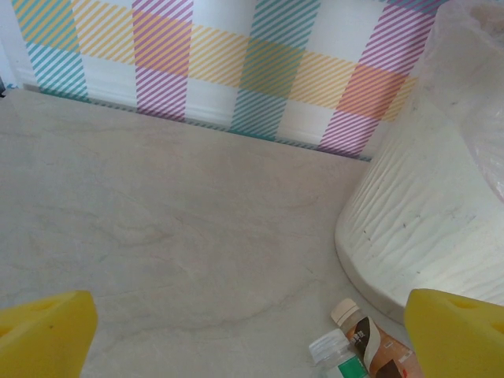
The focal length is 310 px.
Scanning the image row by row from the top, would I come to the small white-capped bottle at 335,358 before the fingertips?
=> No.
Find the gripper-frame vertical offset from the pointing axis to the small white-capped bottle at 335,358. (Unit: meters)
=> For the arm to point straight at the small white-capped bottle at 335,358, its up/down shift in the gripper frame is 0.211 meters down.
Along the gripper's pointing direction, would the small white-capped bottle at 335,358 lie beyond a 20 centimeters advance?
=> no
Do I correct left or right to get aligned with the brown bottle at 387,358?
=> Relative to the gripper, the brown bottle at 387,358 is on the right.
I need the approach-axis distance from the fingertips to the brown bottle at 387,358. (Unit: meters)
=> Along the gripper's pointing direction, the brown bottle at 387,358 lies ahead of the fingertips by 0.135 meters.
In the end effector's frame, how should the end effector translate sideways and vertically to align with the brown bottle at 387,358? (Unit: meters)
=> In gripper coordinates, pointing the fingers straight at the brown bottle at 387,358 calls for a shift of 0.142 meters right and 0.217 meters down.
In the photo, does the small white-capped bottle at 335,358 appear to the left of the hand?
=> no
